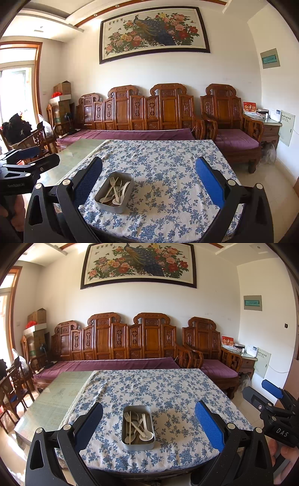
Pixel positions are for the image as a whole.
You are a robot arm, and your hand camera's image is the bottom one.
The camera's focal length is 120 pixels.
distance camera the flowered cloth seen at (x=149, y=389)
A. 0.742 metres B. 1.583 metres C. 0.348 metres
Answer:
A
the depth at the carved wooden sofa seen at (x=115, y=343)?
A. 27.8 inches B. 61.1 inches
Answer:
B
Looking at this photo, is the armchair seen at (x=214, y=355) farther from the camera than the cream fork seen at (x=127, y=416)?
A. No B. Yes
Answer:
B
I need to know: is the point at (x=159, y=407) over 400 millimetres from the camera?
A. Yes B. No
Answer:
A
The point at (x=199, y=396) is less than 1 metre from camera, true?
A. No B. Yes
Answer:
B
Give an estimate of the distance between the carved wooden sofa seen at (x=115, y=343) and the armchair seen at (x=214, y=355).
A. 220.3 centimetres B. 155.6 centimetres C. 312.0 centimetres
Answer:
B
